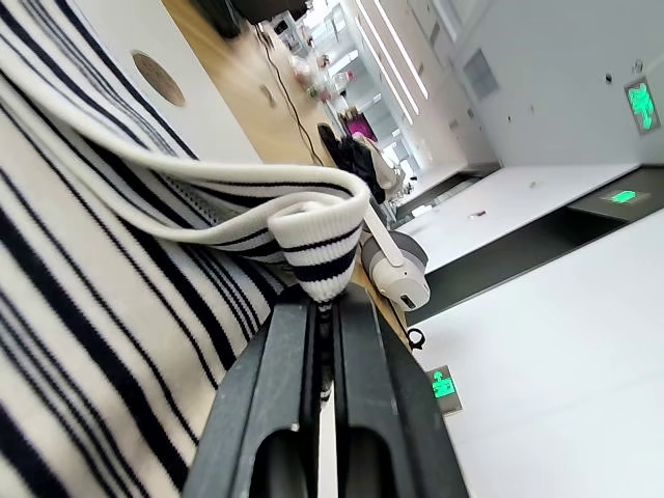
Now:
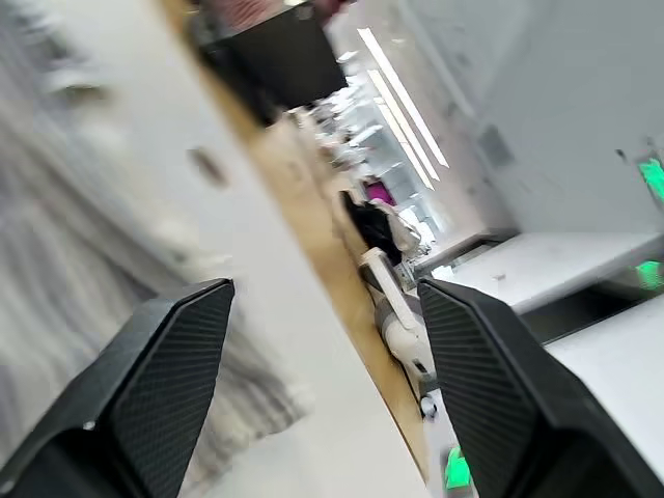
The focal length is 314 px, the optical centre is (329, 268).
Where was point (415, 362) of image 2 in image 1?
[402, 298]
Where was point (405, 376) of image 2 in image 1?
[392, 311]
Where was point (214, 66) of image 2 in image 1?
out of view
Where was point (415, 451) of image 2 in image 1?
hidden
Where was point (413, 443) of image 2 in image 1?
hidden
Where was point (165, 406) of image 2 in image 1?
on the gripper
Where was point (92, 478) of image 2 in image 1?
on the gripper
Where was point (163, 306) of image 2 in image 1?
on the gripper
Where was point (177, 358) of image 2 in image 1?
on the gripper
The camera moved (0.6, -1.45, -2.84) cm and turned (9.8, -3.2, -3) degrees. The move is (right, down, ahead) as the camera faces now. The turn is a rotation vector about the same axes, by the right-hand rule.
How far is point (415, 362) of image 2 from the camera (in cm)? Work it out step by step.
Same point in image 1: (402, 298)
Lens distortion: small
With the camera's turn undone = (402, 298) rotated by (-9.8, 3.2, 3) degrees = (420, 359)
Parallax in x = 420 - 415 = 5 px, too small to triangulate
Depth by eye ~ 55.3 cm
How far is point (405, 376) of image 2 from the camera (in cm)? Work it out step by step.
Same point in image 1: (392, 311)
Lens distortion: small
With the camera's turn undone = (392, 311) rotated by (-9.8, 3.2, 3) degrees = (410, 373)
Parallax in x = 410 - 405 = 5 px, too small to triangulate
Depth by eye ~ 64.4 cm
